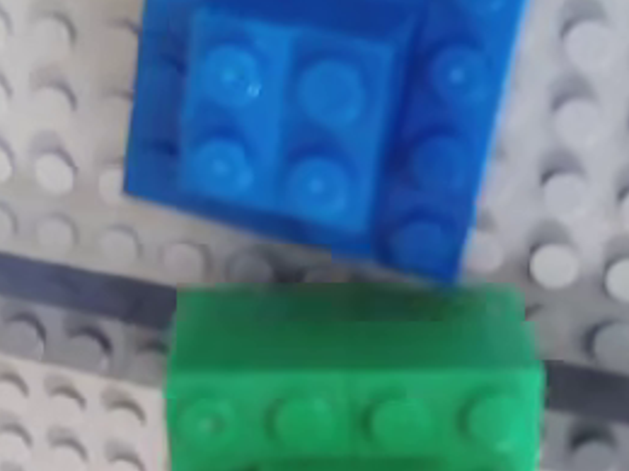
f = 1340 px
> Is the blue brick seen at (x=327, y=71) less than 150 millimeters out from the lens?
yes
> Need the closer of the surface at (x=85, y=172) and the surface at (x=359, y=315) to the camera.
the surface at (x=359, y=315)
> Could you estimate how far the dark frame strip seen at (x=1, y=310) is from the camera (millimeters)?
151 millimeters
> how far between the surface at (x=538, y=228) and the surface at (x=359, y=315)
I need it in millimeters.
22 millimeters
